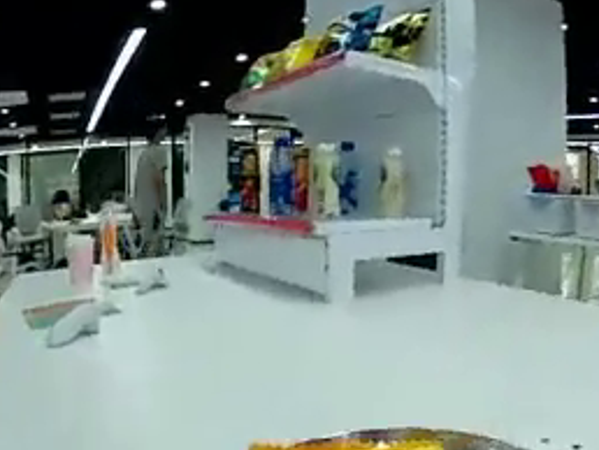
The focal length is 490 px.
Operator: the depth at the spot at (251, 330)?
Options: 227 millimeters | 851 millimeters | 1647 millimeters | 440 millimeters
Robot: 851 millimeters
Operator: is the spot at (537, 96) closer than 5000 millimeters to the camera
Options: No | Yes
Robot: Yes
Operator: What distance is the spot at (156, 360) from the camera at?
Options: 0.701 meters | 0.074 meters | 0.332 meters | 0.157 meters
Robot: 0.701 meters
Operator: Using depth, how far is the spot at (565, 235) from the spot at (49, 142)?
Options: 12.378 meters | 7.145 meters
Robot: 7.145 meters
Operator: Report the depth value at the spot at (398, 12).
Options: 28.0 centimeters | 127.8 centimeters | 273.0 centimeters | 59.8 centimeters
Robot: 127.8 centimeters
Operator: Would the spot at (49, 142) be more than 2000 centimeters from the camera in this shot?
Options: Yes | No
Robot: No
